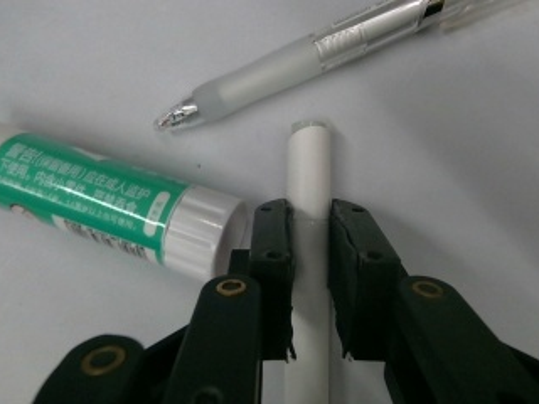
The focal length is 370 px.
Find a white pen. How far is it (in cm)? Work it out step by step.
Location: (391, 21)
Edges: (320, 31), (334, 66)
Size in pixels = √((334 - 320)² + (66 - 31)²) = 38 px
Real size ≈ 1.0 cm
Distance from the camera = focal length × real size / size in pixels = 370 × 1.0 / 38 = 9.7 cm
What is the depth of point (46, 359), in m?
0.122
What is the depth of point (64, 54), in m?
0.128
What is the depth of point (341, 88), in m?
0.110
